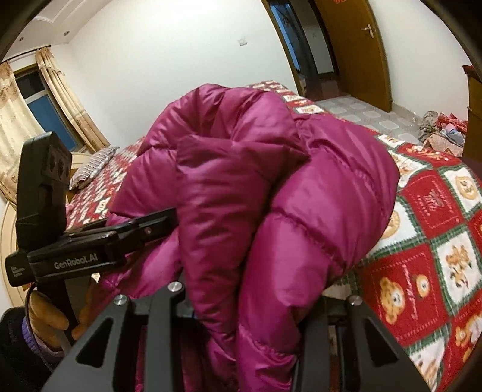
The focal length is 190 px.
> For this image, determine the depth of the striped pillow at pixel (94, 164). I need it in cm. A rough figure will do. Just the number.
125
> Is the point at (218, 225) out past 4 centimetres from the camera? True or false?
True
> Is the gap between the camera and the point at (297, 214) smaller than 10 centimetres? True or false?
True
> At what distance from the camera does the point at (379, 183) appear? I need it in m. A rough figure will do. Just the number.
0.07
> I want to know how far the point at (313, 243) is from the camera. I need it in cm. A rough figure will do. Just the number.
6
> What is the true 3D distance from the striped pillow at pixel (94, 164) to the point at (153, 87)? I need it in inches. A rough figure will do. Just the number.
47
